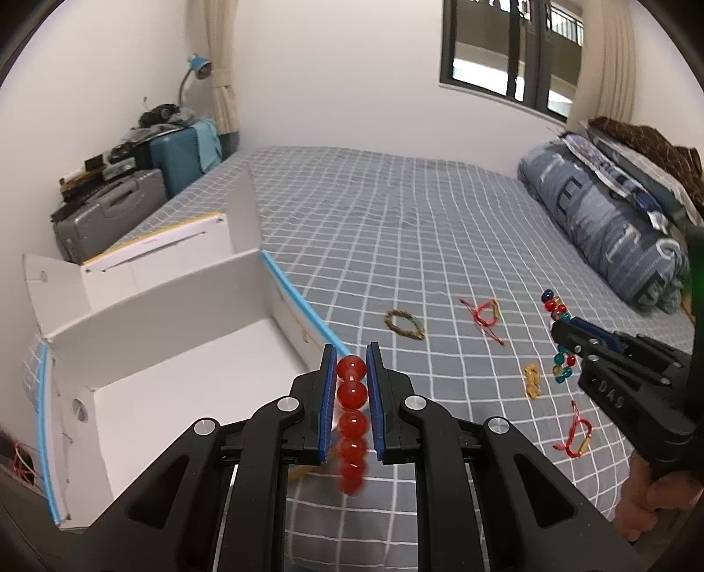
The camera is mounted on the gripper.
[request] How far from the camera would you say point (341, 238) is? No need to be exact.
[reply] Point (341, 238) lies at roughly 63 centimeters from the camera.
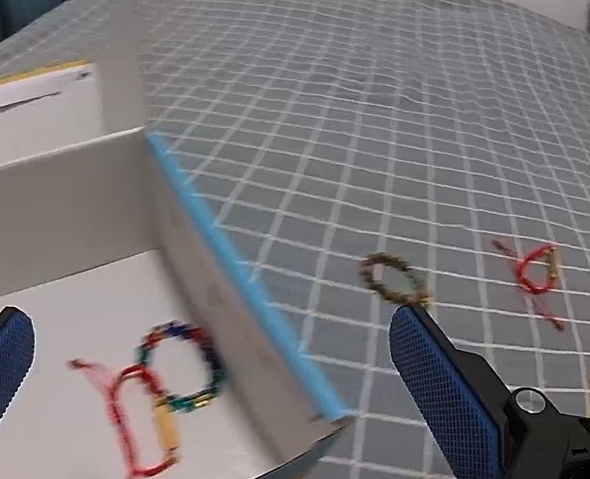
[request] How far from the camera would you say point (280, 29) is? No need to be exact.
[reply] Point (280, 29) lies at roughly 85 centimeters from the camera.
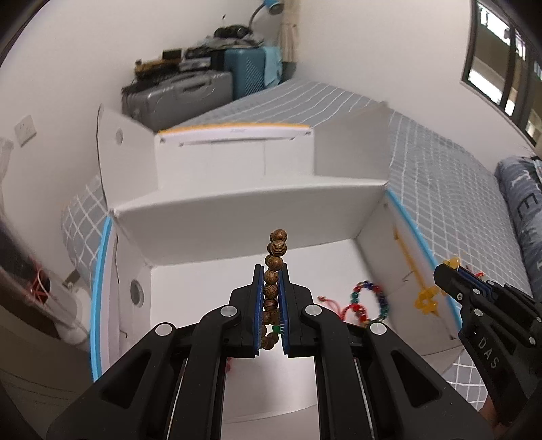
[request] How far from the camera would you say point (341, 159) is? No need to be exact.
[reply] Point (341, 159) lies at roughly 35 centimeters from the camera.
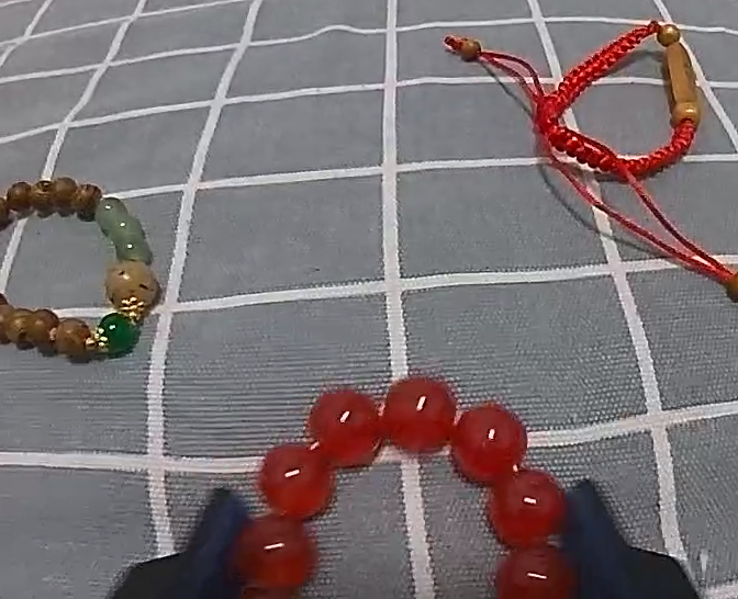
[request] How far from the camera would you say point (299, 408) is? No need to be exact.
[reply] Point (299, 408) lies at roughly 13 centimeters from the camera.
